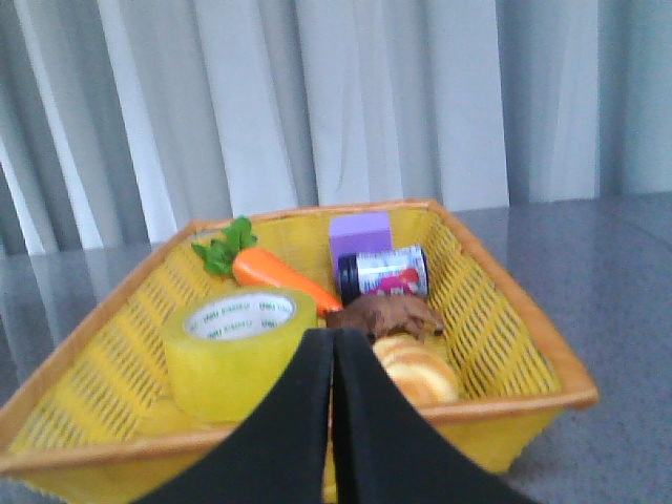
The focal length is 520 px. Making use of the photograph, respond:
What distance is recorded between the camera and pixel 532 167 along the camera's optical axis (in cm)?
73.7

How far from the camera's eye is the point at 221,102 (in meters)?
0.689

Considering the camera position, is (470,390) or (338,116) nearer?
(470,390)

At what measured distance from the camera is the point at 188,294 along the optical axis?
0.482 meters

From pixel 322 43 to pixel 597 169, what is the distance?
424 mm

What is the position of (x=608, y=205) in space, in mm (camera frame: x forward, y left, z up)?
(698, -369, 46)

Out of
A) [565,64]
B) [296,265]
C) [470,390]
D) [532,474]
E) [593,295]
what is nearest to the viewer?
[532,474]

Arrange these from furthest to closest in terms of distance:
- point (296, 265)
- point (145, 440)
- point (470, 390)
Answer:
1. point (296, 265)
2. point (470, 390)
3. point (145, 440)

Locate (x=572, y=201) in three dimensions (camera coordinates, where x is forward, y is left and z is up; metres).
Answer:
(0.733, -0.338, 0.055)

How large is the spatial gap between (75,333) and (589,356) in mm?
350

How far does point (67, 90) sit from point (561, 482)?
719mm

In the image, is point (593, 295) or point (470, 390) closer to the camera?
point (470, 390)

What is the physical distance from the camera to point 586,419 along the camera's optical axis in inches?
12.41

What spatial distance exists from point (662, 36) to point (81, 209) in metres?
0.810

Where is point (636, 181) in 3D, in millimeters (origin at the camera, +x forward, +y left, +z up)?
(738, -430, 83)

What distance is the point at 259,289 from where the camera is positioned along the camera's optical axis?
1.358ft

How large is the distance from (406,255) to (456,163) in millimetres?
317

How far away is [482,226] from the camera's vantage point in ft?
2.204

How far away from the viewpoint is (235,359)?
32.1 cm

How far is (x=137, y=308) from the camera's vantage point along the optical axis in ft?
1.296

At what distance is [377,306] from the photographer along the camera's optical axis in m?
0.410

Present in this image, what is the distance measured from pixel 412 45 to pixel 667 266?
402mm
